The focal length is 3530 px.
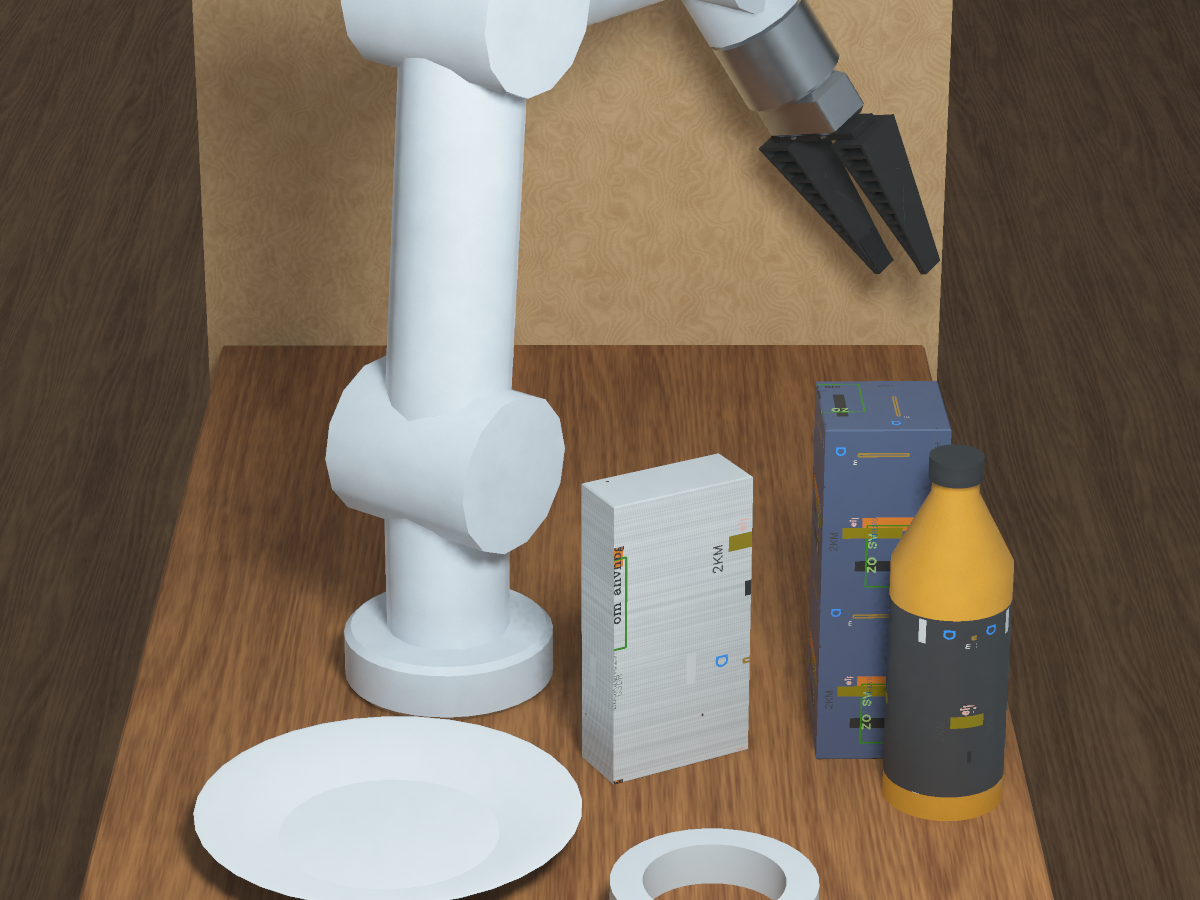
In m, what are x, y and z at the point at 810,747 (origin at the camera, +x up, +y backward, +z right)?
(-0.172, -2.045, 0.122)

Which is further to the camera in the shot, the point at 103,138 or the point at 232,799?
the point at 103,138

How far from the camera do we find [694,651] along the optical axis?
1997 mm

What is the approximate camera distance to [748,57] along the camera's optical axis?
2353mm

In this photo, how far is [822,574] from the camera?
1.98m

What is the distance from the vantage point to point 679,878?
74.68 inches

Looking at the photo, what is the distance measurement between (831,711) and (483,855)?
0.23 metres

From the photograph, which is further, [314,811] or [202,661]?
[202,661]

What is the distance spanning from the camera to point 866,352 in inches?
102.74

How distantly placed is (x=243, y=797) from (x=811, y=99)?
678 millimetres

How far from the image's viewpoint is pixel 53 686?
12.653 feet

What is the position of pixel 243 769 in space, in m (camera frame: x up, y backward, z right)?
(-0.179, -1.983, -0.200)

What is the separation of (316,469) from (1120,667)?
1691 millimetres

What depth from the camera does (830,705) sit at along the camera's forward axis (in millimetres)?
2017

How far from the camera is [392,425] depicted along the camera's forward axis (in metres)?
2.04

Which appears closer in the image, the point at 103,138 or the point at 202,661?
the point at 202,661

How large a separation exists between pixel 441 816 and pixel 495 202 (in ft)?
1.14
